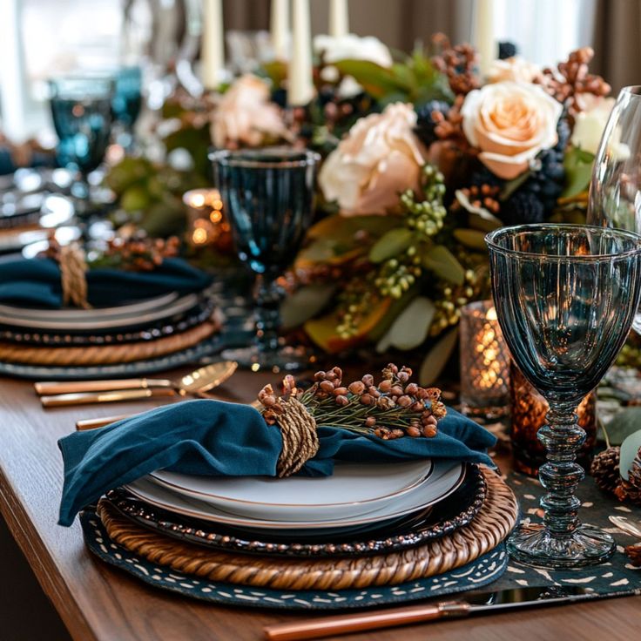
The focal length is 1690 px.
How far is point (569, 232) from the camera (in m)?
1.326
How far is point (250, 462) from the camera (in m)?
1.284
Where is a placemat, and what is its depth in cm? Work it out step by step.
Pixel: (289, 600)
Endpoints: (87, 544), (495, 579)
Size in the image = sqrt((495 - 87)^2 + (579 - 544)^2) = 409 px
True size ≈ 29.6 cm
Distance = focal length * true size / size in the image = 1690 * 29.6 / 409 = 122.3 cm
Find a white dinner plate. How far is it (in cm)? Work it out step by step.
Pixel: (390, 510)
Endpoints: (137, 497), (461, 482)
Size in the image = sqrt((461 - 137)^2 + (497 - 482)^2) = 324 px
True size ≈ 24.5 cm
Distance = focal length * true size / size in the image = 1690 * 24.5 / 324 = 127.8 cm
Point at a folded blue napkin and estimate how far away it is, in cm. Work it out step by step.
Pixel: (232, 448)
Endpoints: (65, 455), (494, 438)
Size in the image = sqrt((494 - 65)^2 + (455 - 438)^2) = 429 px
True size ≈ 33.0 cm
Distance = focal length * true size / size in the image = 1690 * 33.0 / 429 = 130.0 cm
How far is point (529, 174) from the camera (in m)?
1.733
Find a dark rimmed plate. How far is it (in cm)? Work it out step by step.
Pixel: (327, 544)
Endpoints: (125, 516), (478, 510)
Size in the image = sqrt((478 - 125)^2 + (516 - 510)^2) = 353 px
True size ≈ 26.2 cm
Distance = focal length * true size / size in the image = 1690 * 26.2 / 353 = 125.4 cm
